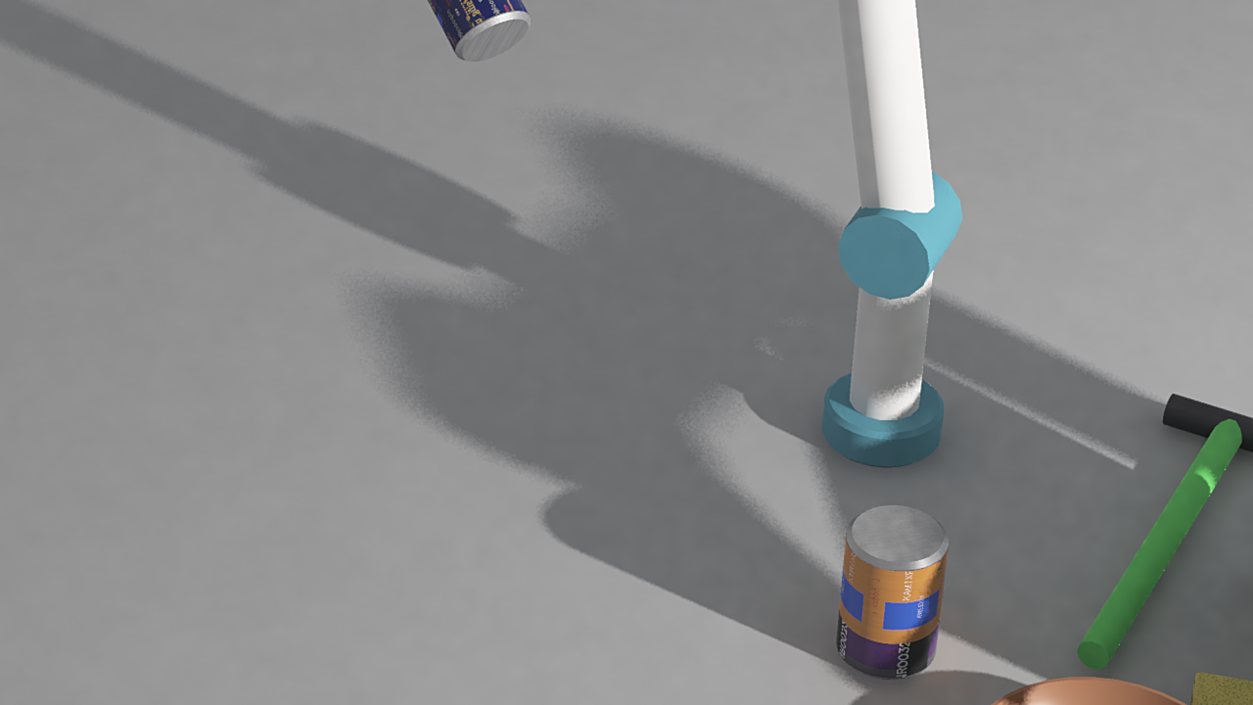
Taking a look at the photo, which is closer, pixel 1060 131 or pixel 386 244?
pixel 386 244

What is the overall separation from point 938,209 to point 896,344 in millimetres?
117

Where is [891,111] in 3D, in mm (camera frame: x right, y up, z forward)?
(199, 181, 2090)

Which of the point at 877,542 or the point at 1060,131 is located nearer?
the point at 877,542

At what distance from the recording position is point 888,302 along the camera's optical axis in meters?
2.179

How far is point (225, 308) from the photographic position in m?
2.412

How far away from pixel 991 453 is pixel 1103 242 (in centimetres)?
35.4

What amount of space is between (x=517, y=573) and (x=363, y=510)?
5.64 inches

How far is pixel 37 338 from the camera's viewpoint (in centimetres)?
236.8

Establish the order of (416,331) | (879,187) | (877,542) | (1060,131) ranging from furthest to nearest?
(1060,131) > (416,331) > (879,187) > (877,542)

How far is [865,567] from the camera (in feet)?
6.509

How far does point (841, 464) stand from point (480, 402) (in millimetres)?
305

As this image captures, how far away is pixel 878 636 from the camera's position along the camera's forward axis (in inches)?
79.19

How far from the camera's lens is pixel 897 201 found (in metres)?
2.128

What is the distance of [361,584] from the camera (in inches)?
83.14

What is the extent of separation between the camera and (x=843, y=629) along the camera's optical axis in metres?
2.036

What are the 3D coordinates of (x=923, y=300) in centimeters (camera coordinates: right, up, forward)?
(23.3, 4.1, 218.7)
